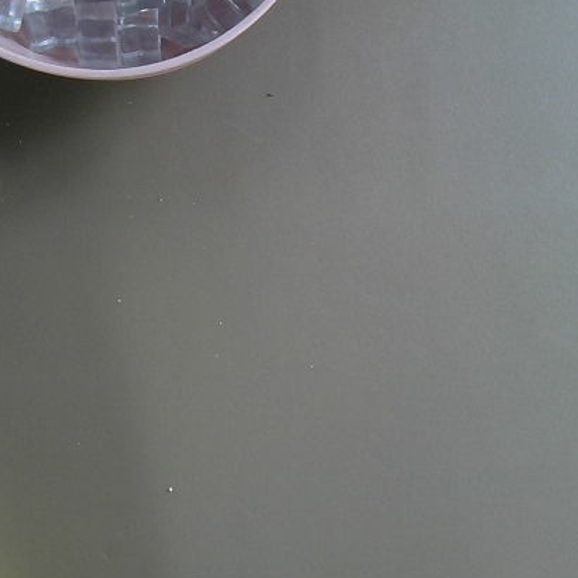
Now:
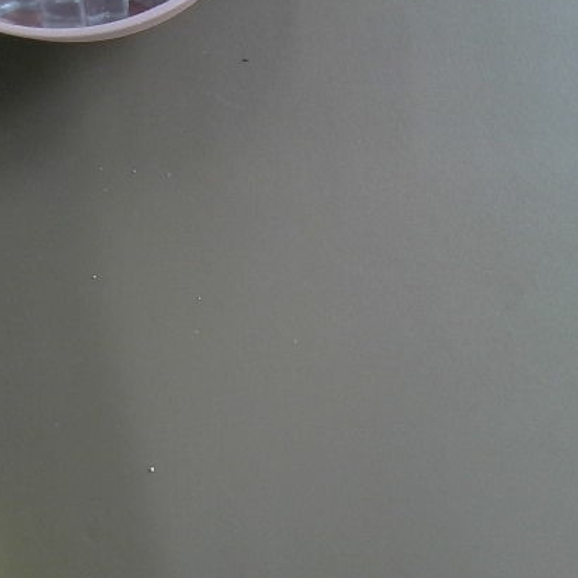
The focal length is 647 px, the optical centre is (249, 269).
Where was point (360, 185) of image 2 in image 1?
[378, 217]
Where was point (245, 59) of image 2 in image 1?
[269, 94]
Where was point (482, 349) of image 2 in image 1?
[494, 377]
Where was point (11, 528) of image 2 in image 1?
[32, 544]
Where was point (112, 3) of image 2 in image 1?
[146, 42]
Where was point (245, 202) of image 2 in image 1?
[266, 231]
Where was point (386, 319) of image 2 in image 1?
[402, 347]
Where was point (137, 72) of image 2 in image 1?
[166, 105]
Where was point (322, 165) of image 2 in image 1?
[341, 197]
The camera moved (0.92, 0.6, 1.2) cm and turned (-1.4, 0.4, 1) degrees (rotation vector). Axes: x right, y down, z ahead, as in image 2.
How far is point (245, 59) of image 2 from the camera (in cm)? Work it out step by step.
Match in image 1: (269, 94)
Lens distortion: small
With the camera's turn undone = (269, 94) rotated by (1.4, -0.4, -1) degrees = (261, 77)
Disparity in y = 77 - 59 = 18 px
Pixels from centre = 77 - 269 = -192 px
Depth = (focal length × move down - pixels from centre × move ahead) / disparity = (647 × 0.6 - (-192) × 1.2) / 18 = (388.2 - (-230.4)) / 18 = 618.6 / 18 = 34.4 cm
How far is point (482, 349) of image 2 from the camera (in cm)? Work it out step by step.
Match in image 1: (494, 377)
Lens distortion: small
With the camera's turn undone = (494, 377) rotated by (1.4, -0.4, -1) degrees = (490, 356)
Disparity in x = 490 - 482 = 8 px, too small to triangulate
Estimated depth ≈ 37.2 cm
